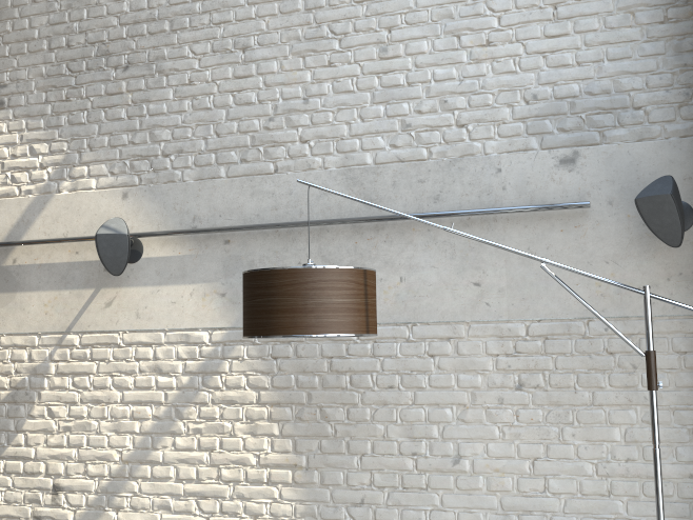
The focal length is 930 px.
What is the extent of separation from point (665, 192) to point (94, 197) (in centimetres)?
304

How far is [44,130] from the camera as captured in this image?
17.5 ft

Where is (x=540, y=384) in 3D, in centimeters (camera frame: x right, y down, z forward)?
(88, 56, 423)

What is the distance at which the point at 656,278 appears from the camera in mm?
4091

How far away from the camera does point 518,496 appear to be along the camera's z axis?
167 inches

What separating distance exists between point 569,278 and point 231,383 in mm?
1778

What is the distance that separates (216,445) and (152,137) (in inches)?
66.5

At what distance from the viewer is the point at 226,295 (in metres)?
4.84

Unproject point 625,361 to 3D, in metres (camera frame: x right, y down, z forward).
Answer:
(1.22, 0.44, 4.11)

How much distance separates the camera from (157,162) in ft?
16.6

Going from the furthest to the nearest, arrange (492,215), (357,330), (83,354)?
(83,354)
(492,215)
(357,330)

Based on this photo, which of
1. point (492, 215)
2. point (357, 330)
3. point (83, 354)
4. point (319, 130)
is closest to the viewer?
point (357, 330)

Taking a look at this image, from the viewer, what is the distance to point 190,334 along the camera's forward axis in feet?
16.1

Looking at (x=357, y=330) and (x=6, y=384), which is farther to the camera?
(x=6, y=384)

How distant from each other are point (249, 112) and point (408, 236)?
3.63ft

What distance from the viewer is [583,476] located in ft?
13.6

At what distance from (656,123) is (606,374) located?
44.9 inches

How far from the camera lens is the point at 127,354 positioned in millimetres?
5017

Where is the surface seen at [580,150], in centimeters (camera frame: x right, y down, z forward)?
(107, -50, 425)

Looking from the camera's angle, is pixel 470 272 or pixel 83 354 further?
pixel 83 354

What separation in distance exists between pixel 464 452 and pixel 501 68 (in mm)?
1807

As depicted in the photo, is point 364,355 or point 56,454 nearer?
point 364,355

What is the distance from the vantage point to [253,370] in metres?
4.75
